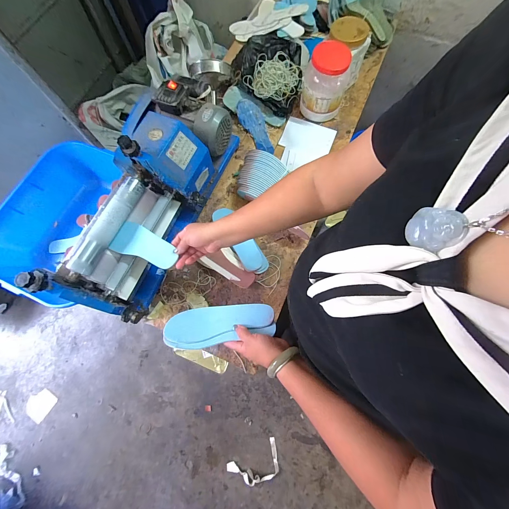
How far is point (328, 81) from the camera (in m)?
0.738
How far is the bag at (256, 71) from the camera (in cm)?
89.2
